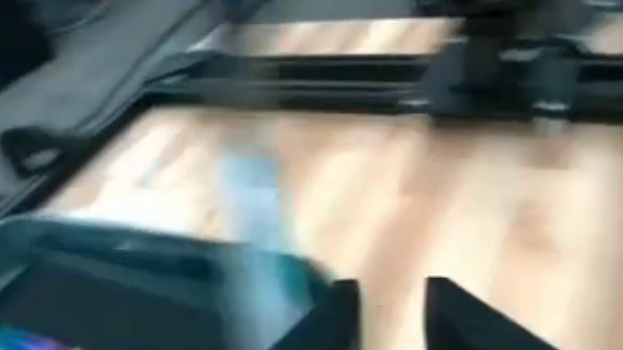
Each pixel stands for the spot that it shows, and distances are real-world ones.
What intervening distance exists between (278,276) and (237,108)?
263 millimetres

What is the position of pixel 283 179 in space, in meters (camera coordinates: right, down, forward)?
(-0.022, 0.004, 0.489)

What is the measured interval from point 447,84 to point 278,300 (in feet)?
0.780

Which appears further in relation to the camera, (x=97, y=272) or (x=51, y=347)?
(x=97, y=272)

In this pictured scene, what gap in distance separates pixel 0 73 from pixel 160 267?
3.328 meters

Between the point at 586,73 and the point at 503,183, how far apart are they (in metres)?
0.128

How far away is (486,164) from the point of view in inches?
17.23

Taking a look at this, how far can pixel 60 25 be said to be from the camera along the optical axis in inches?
150.91

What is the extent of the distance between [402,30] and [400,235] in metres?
0.311

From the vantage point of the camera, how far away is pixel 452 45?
541 millimetres

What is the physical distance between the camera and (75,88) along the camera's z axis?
10.179ft

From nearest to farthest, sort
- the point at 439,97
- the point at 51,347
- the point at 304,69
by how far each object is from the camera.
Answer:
the point at 51,347 → the point at 439,97 → the point at 304,69

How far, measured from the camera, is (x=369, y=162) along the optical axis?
47.7 centimetres

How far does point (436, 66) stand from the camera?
0.523 meters

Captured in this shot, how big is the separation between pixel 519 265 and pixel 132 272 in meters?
0.263

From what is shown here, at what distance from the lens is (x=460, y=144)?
1.530 ft

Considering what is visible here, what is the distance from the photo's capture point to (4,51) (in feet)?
10.838

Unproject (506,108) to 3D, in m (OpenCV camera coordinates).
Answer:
(0.150, -0.050, 0.456)

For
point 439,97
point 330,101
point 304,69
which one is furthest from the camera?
point 304,69

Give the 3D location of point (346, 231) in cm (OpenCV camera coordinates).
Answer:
(2.5, 4.0, 41.9)

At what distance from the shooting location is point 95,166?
578 mm

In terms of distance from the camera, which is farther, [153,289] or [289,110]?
[289,110]

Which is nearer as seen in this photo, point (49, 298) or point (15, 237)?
point (49, 298)
